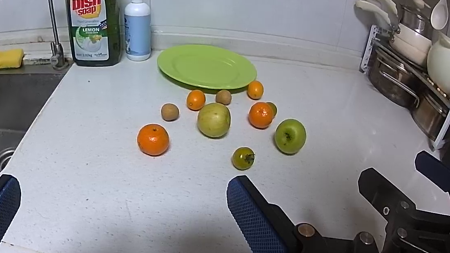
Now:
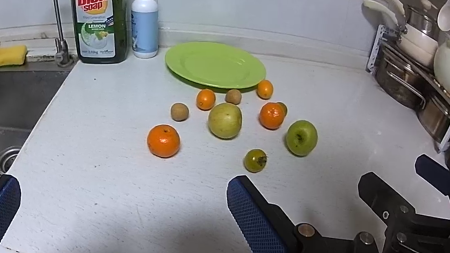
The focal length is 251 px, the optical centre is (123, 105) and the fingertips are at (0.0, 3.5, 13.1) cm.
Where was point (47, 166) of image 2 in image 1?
[41, 164]
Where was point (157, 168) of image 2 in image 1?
[146, 165]
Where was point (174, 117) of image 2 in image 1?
[164, 117]
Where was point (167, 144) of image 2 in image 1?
[156, 142]
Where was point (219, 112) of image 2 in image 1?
[208, 111]
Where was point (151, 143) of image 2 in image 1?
[140, 142]
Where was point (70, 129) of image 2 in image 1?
[63, 129]
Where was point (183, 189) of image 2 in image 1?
[172, 186]
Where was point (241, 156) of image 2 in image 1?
[229, 154]
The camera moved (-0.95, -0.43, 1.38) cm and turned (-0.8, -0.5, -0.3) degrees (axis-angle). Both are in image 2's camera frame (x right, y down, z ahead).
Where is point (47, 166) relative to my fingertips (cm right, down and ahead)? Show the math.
Match in image 1: (41, 164)
Lens distortion: small
Without the rotation = (41, 164) rotated by (0.8, 0.5, 0.3) degrees = (43, 160)
Disparity in y = 160 - 166 = -6 px, too small to triangulate
Estimated depth: about 31.1 cm
Right of the camera: about -10.0 cm
Down from the camera: about 7.9 cm
Offset = (right, down, depth) - fingertips = (-10.0, 7.9, 31.1) - (0.0, 3.5, 13.1) = (-10.0, 4.4, 18.0) cm
Between the fingers? no
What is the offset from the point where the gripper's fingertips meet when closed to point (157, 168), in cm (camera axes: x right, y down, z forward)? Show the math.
Match in image 1: (146, 165)
Lens distortion: small
Without the rotation = (146, 165) rotated by (0.8, 0.5, 0.3) degrees = (148, 161)
Disparity in x = 148 - 157 = -9 px, too small to triangulate
Estimated depth: about 30.3 cm
Right of the camera = (x - centre x) * depth / focal length = (157 - 123) * 30.3 / 251 = 4.1 cm
Down from the camera = (y - centre y) * depth / focal length = (168 - 105) * 30.3 / 251 = 7.6 cm
Offset = (right, down, depth) - fingertips = (4.1, 7.6, 30.3) - (0.0, 3.5, 13.1) = (4.1, 4.1, 17.2) cm
Between the fingers? no
